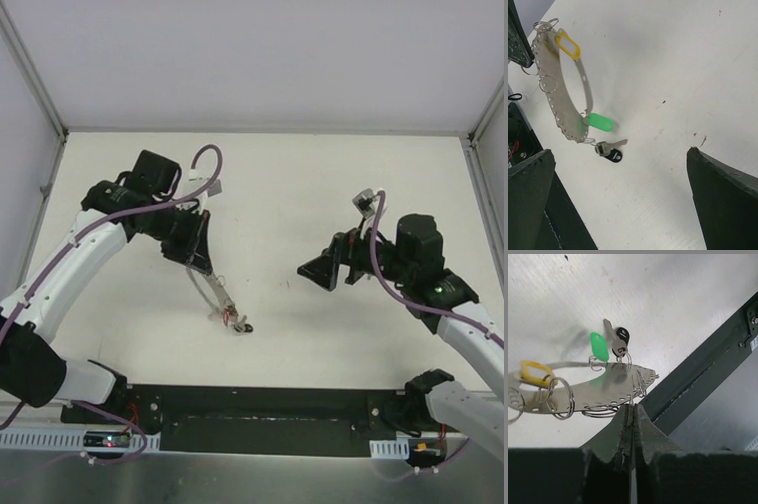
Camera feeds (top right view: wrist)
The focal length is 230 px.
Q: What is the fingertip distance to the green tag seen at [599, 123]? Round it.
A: That's about 24 cm.
